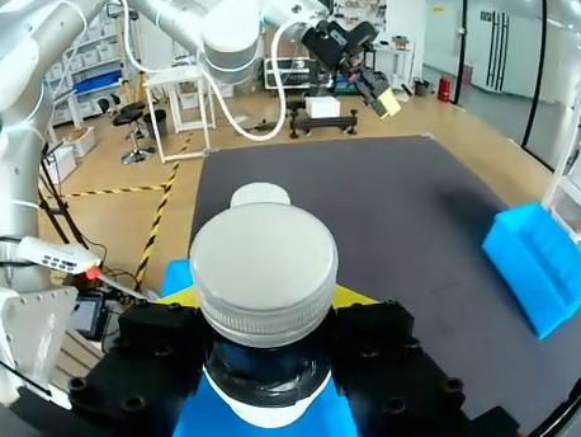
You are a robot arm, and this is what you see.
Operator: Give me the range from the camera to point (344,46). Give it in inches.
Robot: 13.7 inches
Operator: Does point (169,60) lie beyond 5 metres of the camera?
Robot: no
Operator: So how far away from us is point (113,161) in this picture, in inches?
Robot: 83.2 inches
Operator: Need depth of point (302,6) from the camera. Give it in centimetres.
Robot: 32.7 centimetres
